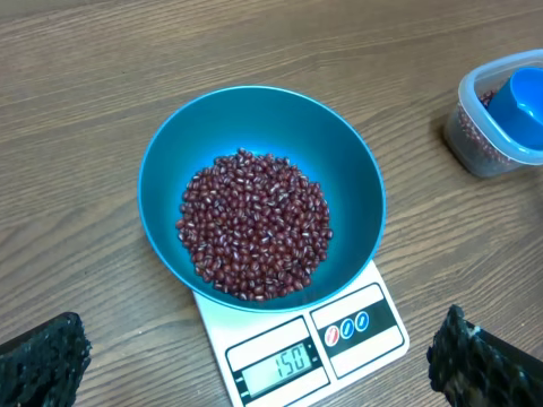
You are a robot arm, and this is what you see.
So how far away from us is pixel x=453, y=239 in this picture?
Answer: 37.0 cm
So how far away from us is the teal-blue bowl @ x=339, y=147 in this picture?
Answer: 29.0 cm
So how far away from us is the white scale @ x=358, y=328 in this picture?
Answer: 29.9 cm
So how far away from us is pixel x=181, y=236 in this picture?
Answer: 27.8 cm
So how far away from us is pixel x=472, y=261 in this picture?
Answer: 36.3 cm
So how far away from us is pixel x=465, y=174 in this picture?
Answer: 40.7 cm
